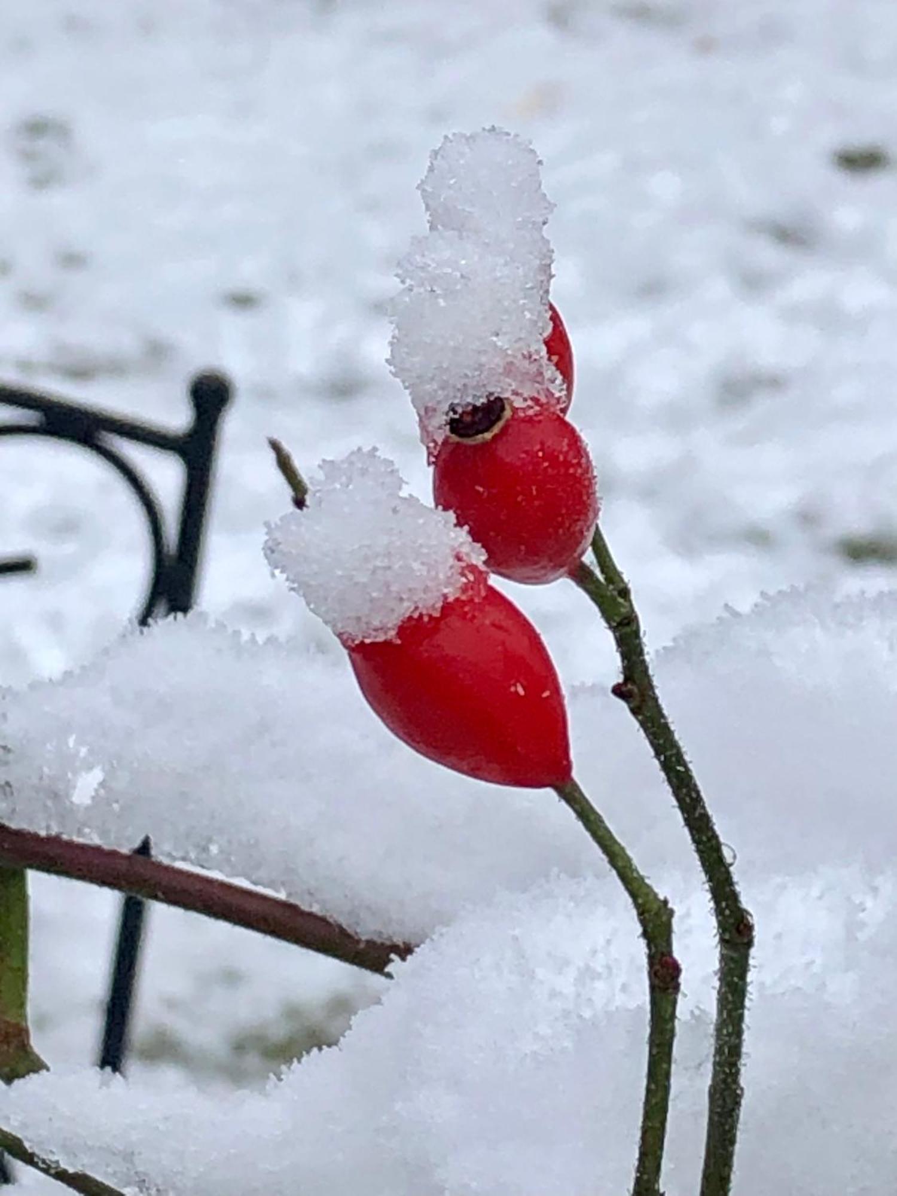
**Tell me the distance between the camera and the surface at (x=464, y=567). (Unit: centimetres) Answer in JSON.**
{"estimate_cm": 19.6}

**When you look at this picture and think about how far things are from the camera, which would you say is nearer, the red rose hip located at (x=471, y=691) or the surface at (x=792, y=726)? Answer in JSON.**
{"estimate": "red rose hip located at (x=471, y=691)"}

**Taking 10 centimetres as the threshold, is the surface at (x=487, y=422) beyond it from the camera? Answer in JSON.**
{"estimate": true}

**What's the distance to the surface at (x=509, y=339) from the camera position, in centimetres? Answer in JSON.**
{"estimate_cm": 19.1}

